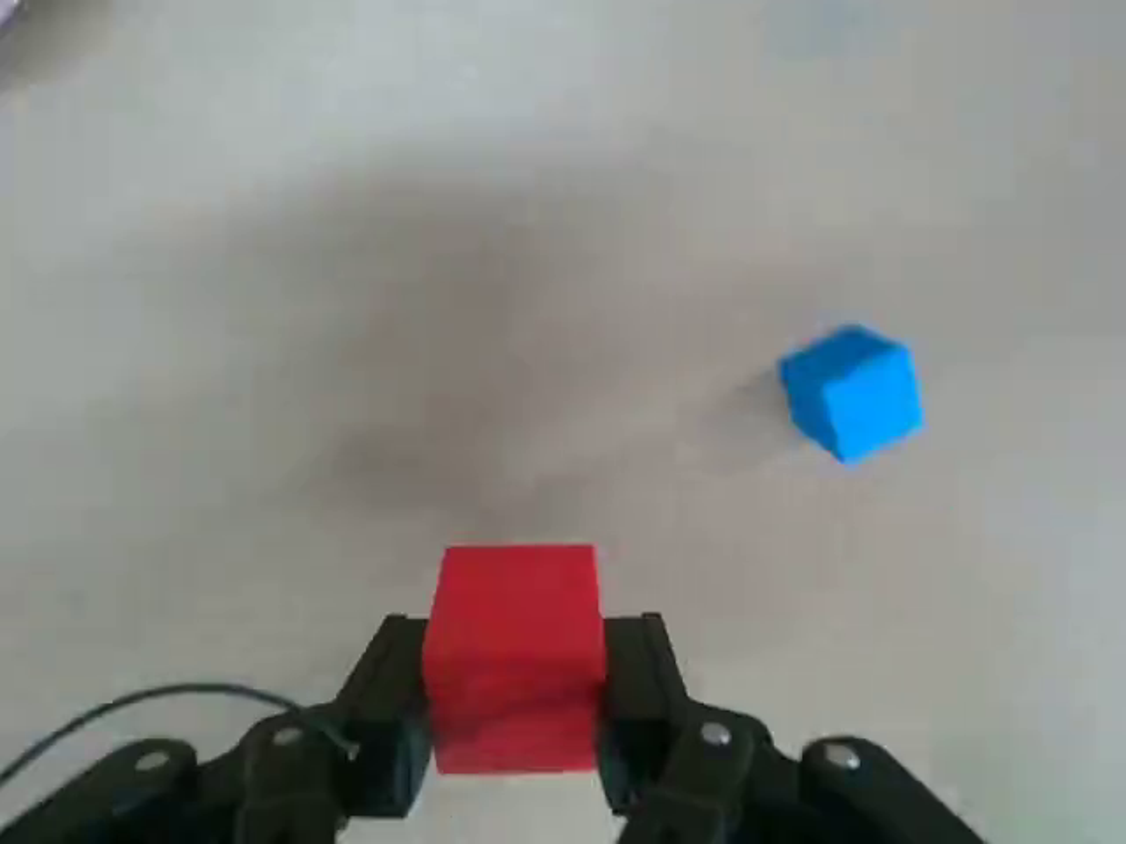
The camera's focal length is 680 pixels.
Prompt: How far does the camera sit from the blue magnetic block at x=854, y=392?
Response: The range from the camera to the blue magnetic block at x=854, y=392 is 24.5 centimeters.

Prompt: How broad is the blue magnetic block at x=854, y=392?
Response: The true width of the blue magnetic block at x=854, y=392 is 5.3 centimeters.

